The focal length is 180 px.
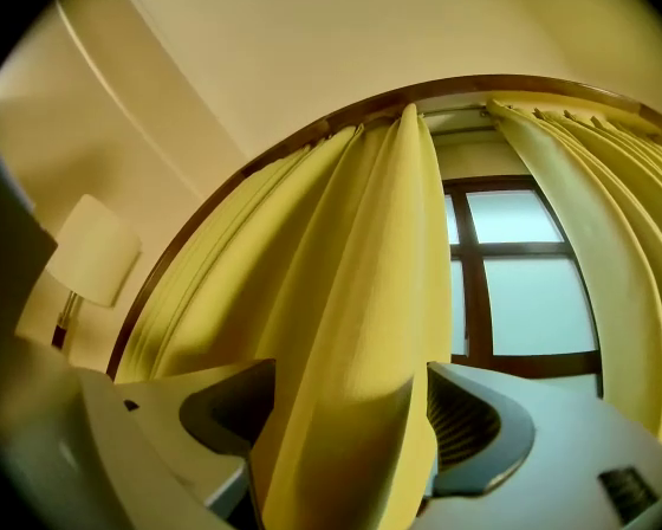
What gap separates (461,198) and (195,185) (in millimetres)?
1584

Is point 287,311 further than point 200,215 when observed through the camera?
No

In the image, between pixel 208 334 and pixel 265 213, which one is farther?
pixel 265 213

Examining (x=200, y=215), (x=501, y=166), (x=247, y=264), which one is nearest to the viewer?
(x=247, y=264)

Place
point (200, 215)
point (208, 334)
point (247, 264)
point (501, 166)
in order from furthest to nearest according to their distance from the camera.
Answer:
point (200, 215) → point (501, 166) → point (247, 264) → point (208, 334)

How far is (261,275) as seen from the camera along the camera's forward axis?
1.063 feet

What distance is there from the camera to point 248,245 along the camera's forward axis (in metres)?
0.326

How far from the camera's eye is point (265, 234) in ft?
1.141

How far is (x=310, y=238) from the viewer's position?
1.167ft

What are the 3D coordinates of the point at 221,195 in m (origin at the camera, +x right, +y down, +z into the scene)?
(-0.555, -0.347, 0.815)

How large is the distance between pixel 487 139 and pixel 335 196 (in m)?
0.818

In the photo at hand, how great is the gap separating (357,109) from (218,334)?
2.891 ft

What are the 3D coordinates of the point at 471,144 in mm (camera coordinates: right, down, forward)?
(618, -561, 579)

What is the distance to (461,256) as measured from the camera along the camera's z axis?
355mm

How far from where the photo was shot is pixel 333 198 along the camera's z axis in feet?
1.358

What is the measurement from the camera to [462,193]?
0.459m

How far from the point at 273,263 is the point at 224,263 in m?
0.090

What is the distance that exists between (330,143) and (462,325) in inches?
26.69

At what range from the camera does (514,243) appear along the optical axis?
0.972ft

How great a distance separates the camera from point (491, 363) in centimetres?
21.0

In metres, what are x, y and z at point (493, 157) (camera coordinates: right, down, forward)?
(0.621, -0.434, 0.472)

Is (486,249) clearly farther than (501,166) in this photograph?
No

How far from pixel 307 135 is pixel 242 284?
2.433 ft
